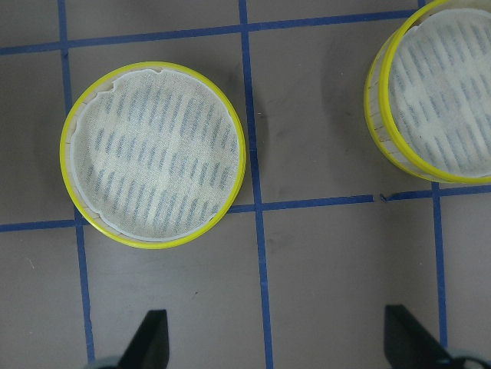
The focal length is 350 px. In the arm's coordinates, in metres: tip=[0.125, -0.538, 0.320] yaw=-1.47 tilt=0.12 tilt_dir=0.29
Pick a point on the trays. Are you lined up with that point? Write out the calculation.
Trays: pixel (154, 154)
Spot straight below the gripper: (263, 234)
Offset right in the picture ≈ -0.135 m
Offset up in the picture ≈ 0.106 m
Picture right, in the arm's axes = (cos(yaw), sin(yaw)) = (cos(-1.47), sin(-1.47)) = (0.101, -0.995)
Picture up, in the arm's axes = (-sin(yaw), cos(yaw)) = (0.995, 0.101)
Move = offset right × picture right + offset up × picture up = -0.135 × (0.101, -0.995) + 0.106 × (0.995, 0.101) = (0.092, 0.145) m
New position = tip + move = (0.125, -0.538) + (0.092, 0.145) = (0.217, -0.393) m
Length of the move = √(0.092² + 0.145²) = 0.172 m
Lined up (within 0.02 m)? 0.172 ≥ 0.02, so no
